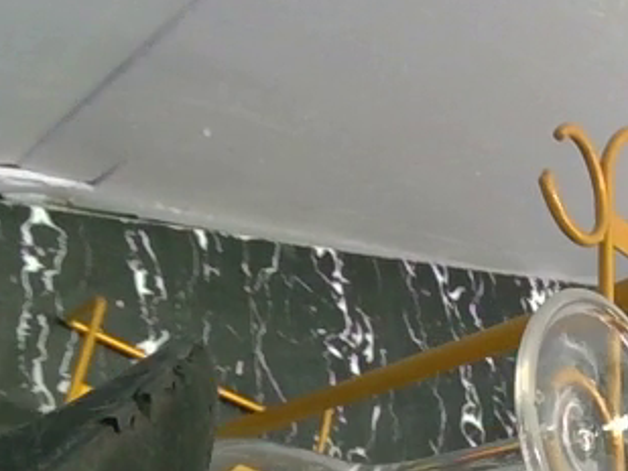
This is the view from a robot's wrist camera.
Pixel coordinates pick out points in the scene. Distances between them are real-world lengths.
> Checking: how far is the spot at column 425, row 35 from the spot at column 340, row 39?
43 millimeters
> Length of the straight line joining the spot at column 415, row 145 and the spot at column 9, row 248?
236 millimeters
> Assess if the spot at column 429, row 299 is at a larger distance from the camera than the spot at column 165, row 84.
yes
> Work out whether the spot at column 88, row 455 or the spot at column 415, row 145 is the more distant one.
the spot at column 415, row 145
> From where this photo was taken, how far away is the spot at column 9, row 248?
492 millimeters
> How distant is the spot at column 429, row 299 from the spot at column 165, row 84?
333 millimeters
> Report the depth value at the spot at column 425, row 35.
431 millimeters
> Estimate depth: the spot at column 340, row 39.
425 millimeters
